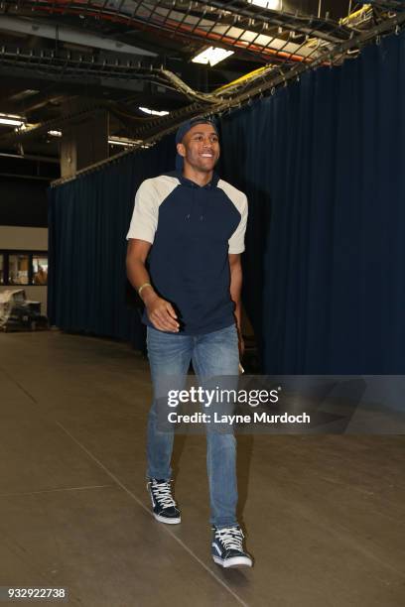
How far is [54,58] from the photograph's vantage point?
5469 mm

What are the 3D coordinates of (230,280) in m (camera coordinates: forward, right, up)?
(2.12, 0.09, 0.08)

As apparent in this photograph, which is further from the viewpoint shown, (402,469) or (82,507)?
(402,469)

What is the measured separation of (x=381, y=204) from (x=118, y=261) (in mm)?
4353

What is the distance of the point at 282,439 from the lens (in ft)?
10.8

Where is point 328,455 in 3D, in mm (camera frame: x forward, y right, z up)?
(3014, 578, -701)

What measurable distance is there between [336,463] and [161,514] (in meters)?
1.02

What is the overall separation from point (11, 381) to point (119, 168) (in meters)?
3.49

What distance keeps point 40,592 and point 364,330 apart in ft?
8.62

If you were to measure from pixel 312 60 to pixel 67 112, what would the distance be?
243 inches

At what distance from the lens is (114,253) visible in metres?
7.70

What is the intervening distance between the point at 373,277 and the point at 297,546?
6.97ft

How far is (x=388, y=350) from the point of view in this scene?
3668 mm

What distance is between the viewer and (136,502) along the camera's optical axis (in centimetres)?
238

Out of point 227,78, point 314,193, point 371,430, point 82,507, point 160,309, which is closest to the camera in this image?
point 160,309

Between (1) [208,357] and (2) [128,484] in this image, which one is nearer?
(1) [208,357]

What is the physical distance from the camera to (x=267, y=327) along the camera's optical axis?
473 cm

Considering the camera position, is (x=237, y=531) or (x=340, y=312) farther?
(x=340, y=312)

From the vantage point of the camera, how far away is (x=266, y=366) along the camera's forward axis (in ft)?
15.5

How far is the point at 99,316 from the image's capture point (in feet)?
26.8

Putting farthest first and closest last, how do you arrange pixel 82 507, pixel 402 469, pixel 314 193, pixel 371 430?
pixel 314 193
pixel 371 430
pixel 402 469
pixel 82 507

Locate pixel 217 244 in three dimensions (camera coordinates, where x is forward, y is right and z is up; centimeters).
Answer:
(197, 5, 18)

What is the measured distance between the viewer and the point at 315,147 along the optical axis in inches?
168
